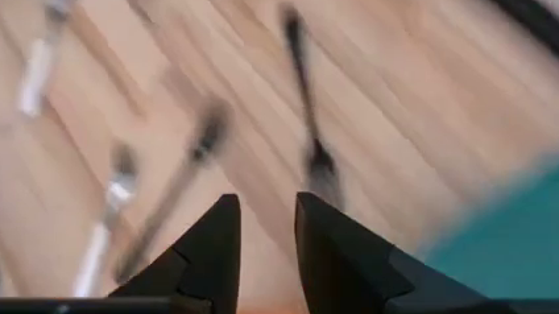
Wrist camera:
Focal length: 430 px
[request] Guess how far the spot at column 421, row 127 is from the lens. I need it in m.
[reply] 0.378 m or so.
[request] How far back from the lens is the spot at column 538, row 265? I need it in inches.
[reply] 13.5 in from the camera.
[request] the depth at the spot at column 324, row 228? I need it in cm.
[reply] Maybe 8.8 cm.
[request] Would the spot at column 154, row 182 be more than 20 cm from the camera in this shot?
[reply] yes
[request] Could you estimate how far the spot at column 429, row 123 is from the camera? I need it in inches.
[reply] Somewhere near 14.9 in.
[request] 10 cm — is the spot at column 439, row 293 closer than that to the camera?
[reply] yes
